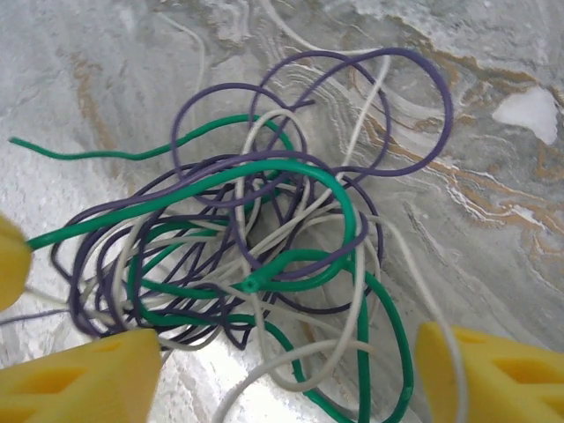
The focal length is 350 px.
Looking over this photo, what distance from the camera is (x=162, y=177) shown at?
0.523 ft

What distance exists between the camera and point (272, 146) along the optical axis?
0.471 ft

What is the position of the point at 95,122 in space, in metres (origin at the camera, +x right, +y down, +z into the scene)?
(-0.100, -0.048, 0.182)

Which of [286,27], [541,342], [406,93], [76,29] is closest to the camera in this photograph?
[541,342]

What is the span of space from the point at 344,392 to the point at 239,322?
0.150ft

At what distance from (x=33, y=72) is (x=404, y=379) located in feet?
0.828

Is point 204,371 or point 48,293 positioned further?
point 48,293

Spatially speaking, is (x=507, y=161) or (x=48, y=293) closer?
(x=507, y=161)

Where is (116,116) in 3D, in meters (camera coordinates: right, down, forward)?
(-0.087, -0.050, 0.178)

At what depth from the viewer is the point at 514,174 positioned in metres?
0.119

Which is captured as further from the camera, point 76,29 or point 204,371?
point 76,29

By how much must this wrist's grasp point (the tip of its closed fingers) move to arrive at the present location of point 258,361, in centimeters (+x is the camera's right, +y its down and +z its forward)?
(-1.1, 2.3, 4.1)

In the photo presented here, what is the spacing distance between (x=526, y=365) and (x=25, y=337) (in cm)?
20.8

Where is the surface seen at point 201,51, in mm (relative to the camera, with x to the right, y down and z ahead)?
(-41, -79, 169)

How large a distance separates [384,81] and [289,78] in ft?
0.134

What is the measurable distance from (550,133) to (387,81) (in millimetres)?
60

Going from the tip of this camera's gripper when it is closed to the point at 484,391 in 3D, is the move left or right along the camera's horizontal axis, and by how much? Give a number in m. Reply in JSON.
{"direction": "right", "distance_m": 0.035}

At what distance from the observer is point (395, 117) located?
0.444ft

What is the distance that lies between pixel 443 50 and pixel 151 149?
136 mm

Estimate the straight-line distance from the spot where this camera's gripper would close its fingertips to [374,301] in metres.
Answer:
0.045

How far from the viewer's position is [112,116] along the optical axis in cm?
17.9

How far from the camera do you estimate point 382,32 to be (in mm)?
143

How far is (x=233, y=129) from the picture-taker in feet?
0.512

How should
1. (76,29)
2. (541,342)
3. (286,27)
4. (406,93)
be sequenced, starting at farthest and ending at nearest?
(76,29) → (286,27) → (406,93) → (541,342)

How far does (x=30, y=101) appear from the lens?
0.657 feet

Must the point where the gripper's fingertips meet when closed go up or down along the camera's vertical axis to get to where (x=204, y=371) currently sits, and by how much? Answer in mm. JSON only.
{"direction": "down", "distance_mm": 30}

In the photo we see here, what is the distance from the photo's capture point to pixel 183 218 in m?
0.131
